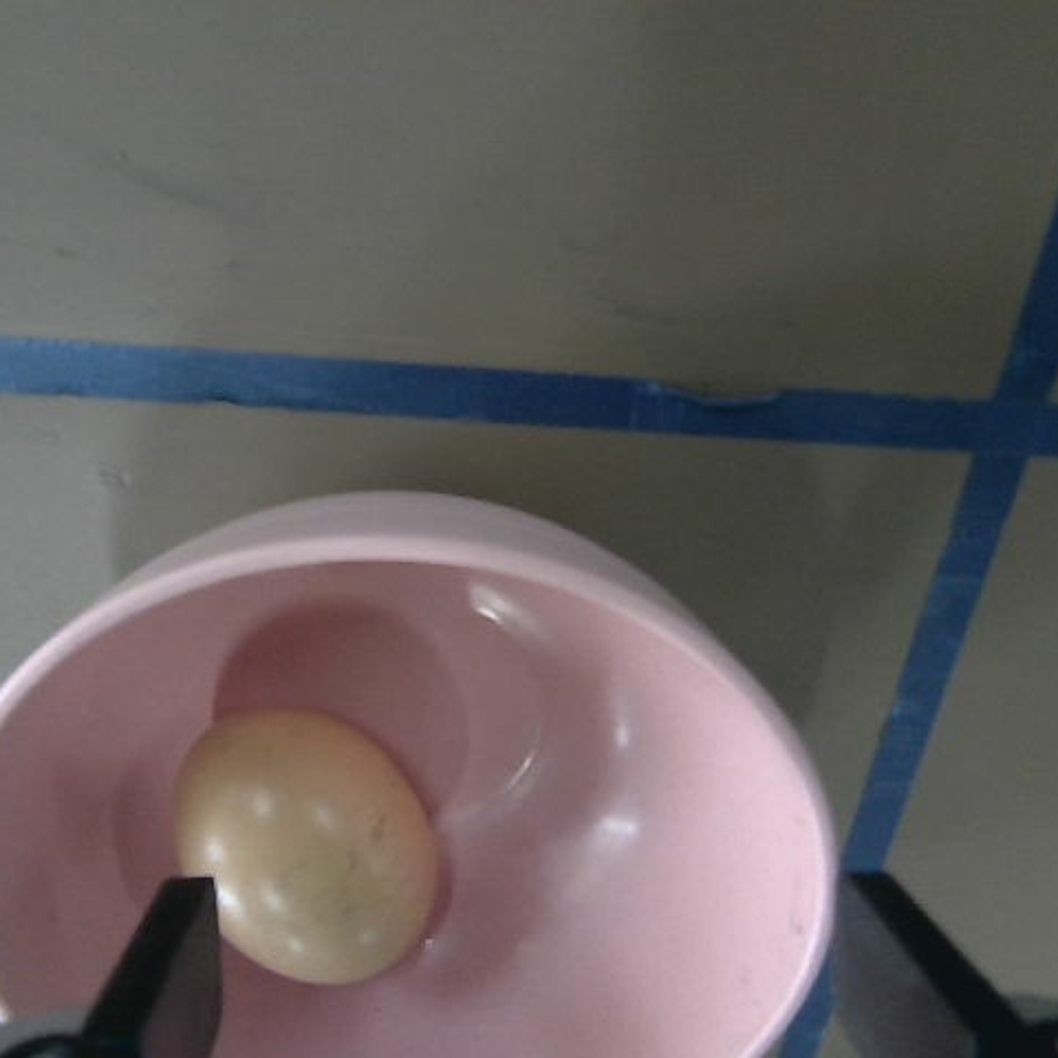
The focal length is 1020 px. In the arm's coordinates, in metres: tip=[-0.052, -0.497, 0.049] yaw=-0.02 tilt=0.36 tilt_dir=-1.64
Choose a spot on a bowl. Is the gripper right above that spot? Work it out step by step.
Bowl: pixel (613, 781)
Spot straight below the gripper: (508, 744)
Error right in the picture ≈ 0.019 m
Error up in the picture ≈ -0.003 m
Picture right, in the arm's axes = (cos(yaw), sin(yaw)) = (cos(-0.02), sin(-0.02)) = (1.000, -0.020)
Picture up, in the arm's axes = (-sin(yaw), cos(yaw)) = (0.020, 1.000)
Move = error right × picture right + error up × picture up = 0.019 × (1.000, -0.020) + (-0.003) × (0.020, 1.000) = (0.019, -0.003) m
Goal = tip + move = (-0.052, -0.497) + (0.019, -0.003) = (-0.033, -0.500) m
Distance to move = √(0.019² + (-0.003)²) = 0.019 m
Lined up (within 0.02 m)? 0.019 < 0.02, so yes
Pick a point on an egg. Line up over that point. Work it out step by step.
Egg: pixel (298, 814)
Spot straight below the gripper: (508, 744)
Error right in the picture ≈ -0.038 m
Error up in the picture ≈ -0.002 m
Picture right, in the arm's axes = (cos(yaw), sin(yaw)) = (cos(-0.02), sin(-0.02)) = (1.000, -0.020)
Picture up, in the arm's axes = (-sin(yaw), cos(yaw)) = (0.020, 1.000)
Move = error right × picture right + error up × picture up = -0.038 × (1.000, -0.020) + (-0.002) × (0.020, 1.000) = (-0.038, -0.001) m
Goal = tip + move = (-0.052, -0.497) + (-0.038, -0.001) = (-0.090, -0.498) m
Distance to move = √((-0.038)² + (-0.001)²) = 0.038 m
Already lined up (within 0.02 m)? 0.038 ≥ 0.02, so no
